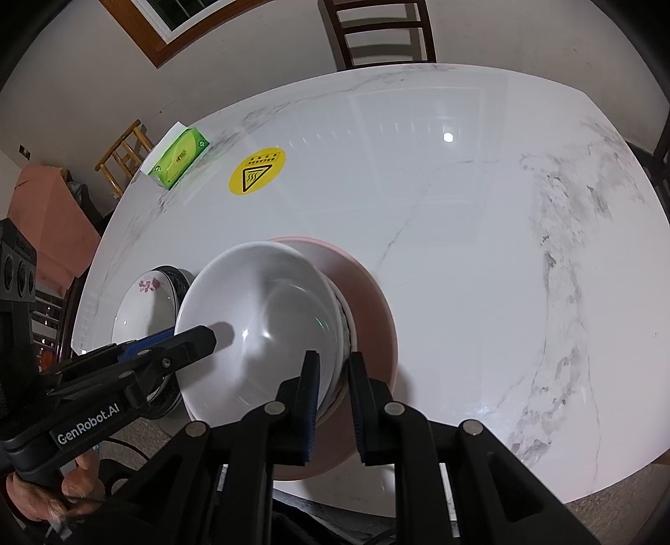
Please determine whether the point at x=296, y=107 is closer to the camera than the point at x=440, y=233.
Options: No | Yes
No
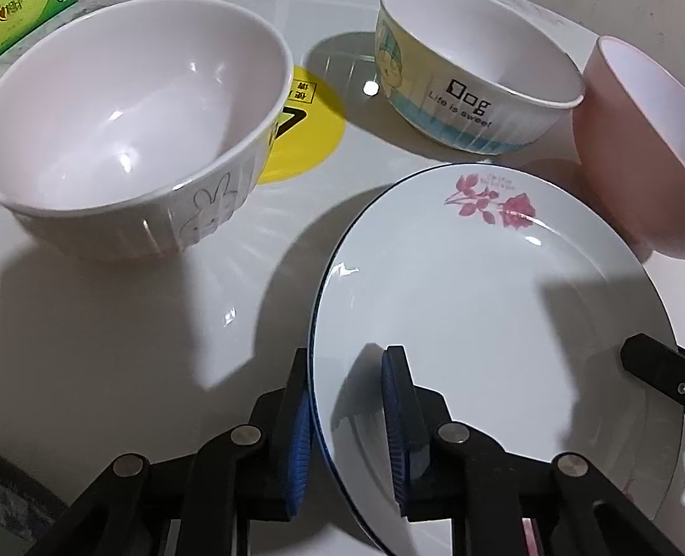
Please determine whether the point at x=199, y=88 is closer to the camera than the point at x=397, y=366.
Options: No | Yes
No
